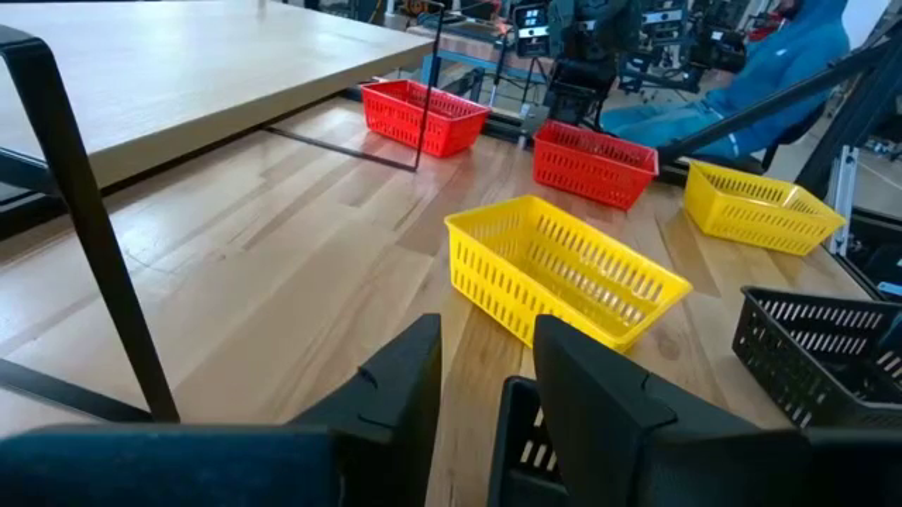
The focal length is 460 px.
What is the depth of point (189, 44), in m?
0.27
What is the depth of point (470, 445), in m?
0.25
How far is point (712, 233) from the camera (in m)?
0.55
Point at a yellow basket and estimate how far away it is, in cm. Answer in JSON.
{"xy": [537, 265], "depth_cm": 40.5}
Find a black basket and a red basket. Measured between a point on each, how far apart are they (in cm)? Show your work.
Black basket: pixel (837, 340), depth ≈ 37.0 cm
Red basket: pixel (589, 164), depth ≈ 54.6 cm
Gap in the image plane ≈ 23.6 cm
Depth gap = 54.6 - 37.0 = 17.6 cm
Straight-line distance = sqrt(gap in the image plane^2 + depth gap^2) = sqrt(23.6^2 + 17.6^2) = 29.4 cm
